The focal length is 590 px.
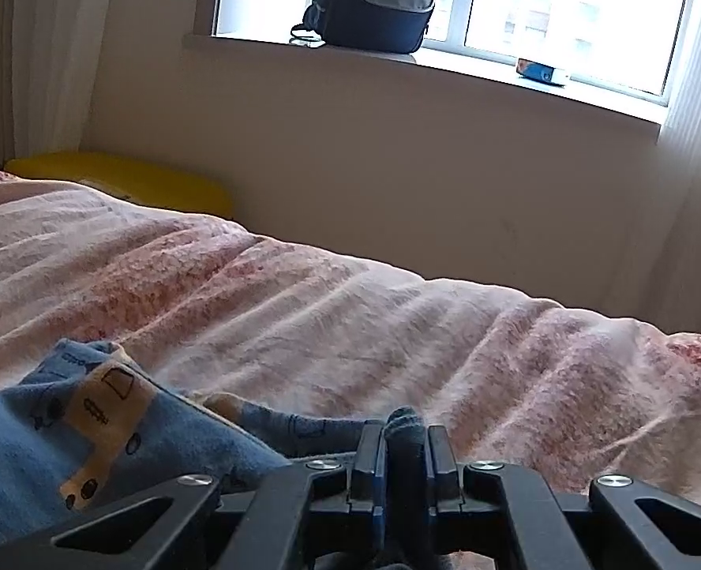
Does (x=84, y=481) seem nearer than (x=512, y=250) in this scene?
Yes

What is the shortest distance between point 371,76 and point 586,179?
61.3cm

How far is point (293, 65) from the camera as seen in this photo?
151.4 centimetres

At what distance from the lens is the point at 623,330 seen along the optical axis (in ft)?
1.094

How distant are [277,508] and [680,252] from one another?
1473 mm

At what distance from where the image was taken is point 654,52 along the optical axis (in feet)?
5.742

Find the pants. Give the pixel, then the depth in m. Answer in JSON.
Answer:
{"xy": [99, 449], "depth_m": 0.170}

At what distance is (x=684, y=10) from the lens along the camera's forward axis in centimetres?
162.2

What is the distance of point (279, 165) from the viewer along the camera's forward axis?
64.82 inches

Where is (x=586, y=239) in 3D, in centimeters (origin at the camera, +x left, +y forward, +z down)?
(-61.5, 146.8, -12.1)

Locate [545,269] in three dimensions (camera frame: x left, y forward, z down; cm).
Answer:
(-52.5, 154.0, -4.3)

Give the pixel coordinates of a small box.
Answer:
(541,72)

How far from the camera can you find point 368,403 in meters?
0.273

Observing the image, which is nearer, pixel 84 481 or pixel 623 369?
pixel 84 481

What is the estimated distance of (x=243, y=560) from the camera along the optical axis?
0.213 ft

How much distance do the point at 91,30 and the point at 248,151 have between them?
643mm

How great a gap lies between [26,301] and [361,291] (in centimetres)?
19.6

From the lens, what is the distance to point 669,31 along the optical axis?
5.572 feet

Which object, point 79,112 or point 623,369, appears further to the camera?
point 79,112
